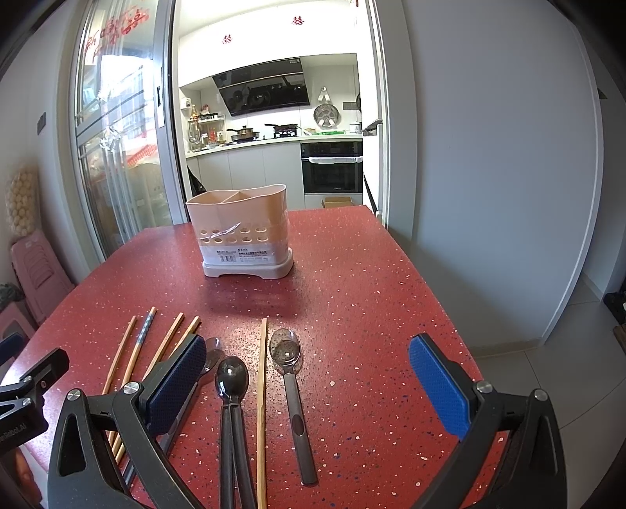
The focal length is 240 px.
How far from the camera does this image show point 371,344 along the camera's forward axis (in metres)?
0.243

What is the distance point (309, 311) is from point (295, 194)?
189.3cm

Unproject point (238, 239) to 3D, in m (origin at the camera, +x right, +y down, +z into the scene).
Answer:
(-0.100, -0.041, 0.344)

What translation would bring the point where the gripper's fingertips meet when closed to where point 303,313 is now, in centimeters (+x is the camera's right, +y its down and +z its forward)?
(-0.5, 2.0, 16.7)

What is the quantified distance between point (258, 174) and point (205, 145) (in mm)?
818

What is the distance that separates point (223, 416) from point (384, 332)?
191 millimetres

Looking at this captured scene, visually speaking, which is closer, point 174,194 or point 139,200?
point 174,194

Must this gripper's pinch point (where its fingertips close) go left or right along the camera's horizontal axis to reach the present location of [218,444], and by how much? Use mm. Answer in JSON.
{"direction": "left", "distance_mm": 74}

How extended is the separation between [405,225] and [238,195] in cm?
40.0

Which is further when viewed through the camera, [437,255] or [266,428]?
[437,255]

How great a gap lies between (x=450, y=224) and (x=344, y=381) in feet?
1.664

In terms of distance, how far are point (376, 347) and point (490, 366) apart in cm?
89.9

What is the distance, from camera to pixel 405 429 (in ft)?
0.506

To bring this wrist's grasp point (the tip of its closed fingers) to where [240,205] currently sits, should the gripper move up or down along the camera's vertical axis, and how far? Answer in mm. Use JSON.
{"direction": "up", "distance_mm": 120}

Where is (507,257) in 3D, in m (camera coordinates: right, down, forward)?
(0.579, -0.029, 0.518)

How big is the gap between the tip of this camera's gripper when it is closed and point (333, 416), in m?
0.103

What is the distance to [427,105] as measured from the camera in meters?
0.398

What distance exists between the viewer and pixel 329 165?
6.159ft

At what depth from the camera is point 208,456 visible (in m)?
0.140

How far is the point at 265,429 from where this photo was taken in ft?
0.547

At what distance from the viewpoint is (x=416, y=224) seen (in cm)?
54.9

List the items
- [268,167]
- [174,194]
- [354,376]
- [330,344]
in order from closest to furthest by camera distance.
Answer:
[354,376] → [330,344] → [174,194] → [268,167]

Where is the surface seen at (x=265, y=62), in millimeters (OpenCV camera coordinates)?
(-367, -1823, 1536)

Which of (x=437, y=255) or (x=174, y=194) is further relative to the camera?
(x=174, y=194)

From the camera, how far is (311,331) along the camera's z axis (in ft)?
0.882

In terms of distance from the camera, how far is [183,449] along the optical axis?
0.142 metres

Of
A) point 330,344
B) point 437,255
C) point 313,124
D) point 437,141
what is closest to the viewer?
point 330,344
